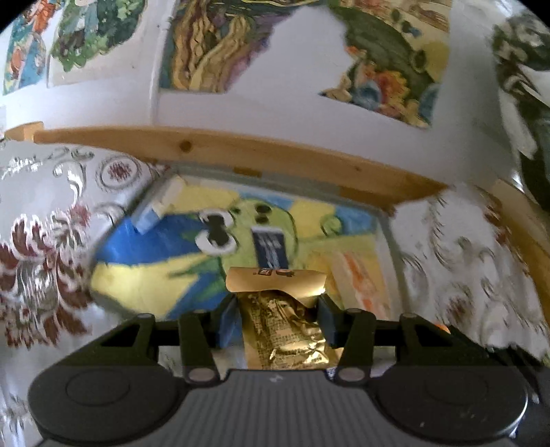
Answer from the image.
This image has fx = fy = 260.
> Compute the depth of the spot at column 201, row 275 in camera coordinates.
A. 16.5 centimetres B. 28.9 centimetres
B.
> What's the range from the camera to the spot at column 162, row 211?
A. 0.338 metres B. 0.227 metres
A.
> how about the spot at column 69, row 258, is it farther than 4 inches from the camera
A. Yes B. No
A.
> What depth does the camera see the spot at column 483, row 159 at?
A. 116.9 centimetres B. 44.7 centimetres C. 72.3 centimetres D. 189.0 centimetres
B.
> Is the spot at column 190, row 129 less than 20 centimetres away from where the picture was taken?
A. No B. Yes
A.
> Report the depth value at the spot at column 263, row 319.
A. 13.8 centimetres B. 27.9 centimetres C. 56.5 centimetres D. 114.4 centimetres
A.
